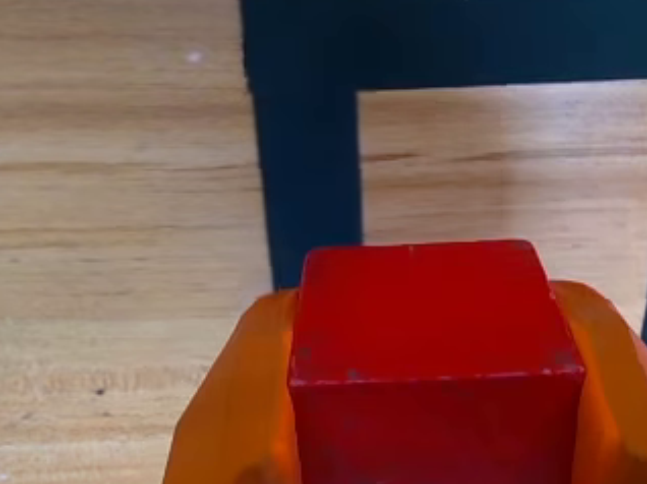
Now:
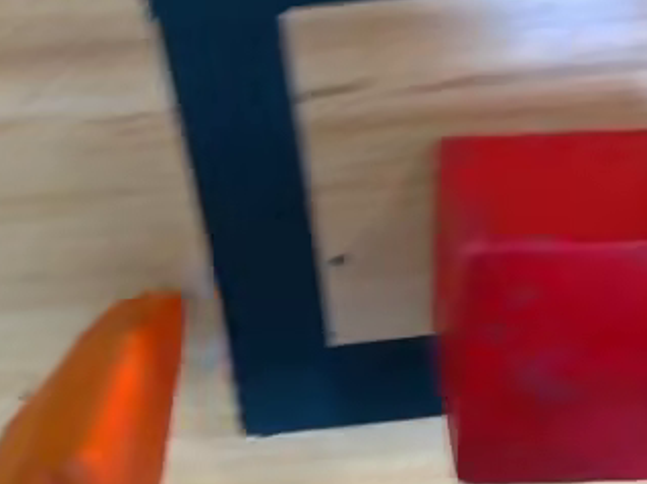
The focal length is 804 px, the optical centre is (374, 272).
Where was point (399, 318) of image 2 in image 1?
hidden
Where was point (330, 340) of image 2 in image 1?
hidden
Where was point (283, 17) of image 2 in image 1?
[358, 96]
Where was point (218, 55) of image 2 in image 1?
[301, 123]
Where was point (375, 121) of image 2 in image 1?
[423, 182]
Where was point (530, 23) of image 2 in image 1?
[555, 114]
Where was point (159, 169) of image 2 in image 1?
[241, 210]
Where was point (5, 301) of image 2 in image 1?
[93, 311]
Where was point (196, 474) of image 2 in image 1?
hidden
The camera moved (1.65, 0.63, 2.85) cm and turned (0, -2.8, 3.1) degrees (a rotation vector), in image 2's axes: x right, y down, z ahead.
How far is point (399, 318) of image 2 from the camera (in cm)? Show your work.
Match in image 1: hidden, so can't triangulate
Estimated depth ≈ 15.0 cm
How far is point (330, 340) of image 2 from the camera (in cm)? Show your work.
Match in image 1: hidden, so can't triangulate
Estimated depth ≈ 15.2 cm
